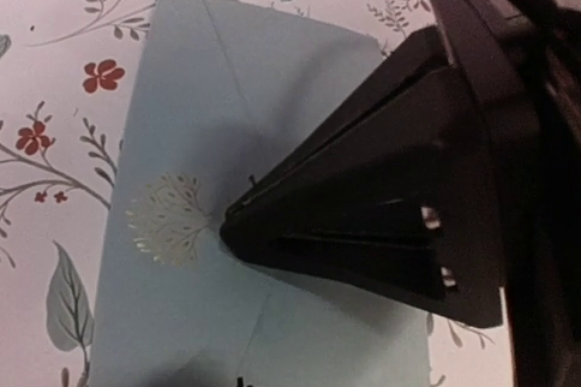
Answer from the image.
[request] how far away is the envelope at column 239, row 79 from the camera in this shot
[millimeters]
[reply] Looking through the camera, the envelope at column 239, row 79 is about 158 mm away.
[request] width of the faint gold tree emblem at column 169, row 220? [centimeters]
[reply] In reality, the faint gold tree emblem at column 169, row 220 is 2.2 cm wide.
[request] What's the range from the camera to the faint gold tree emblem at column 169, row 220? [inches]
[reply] Measured from the camera, the faint gold tree emblem at column 169, row 220 is 5.0 in away.
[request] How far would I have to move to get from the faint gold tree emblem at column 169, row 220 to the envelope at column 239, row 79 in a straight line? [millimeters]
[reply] The estimated distance from the envelope at column 239, row 79 to the faint gold tree emblem at column 169, row 220 is 66 mm.
